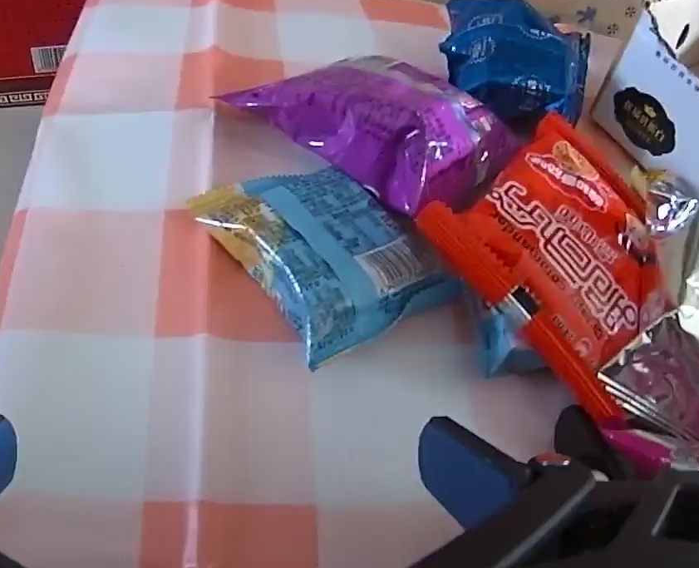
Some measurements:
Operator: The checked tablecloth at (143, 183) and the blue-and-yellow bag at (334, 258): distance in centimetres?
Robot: About 8.7 centimetres
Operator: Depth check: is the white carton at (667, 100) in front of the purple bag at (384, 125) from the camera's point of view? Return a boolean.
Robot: False
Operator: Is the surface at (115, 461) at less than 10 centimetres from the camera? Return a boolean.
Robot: False
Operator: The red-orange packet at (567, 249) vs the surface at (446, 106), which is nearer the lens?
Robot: The red-orange packet at (567, 249)
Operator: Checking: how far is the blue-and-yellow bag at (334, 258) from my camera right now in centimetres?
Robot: About 21.0 centimetres
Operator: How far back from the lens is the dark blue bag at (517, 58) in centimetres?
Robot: About 27.4 centimetres
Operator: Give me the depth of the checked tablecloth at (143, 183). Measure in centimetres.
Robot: About 23.6 centimetres
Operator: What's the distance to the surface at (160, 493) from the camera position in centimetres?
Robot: About 17.2 centimetres
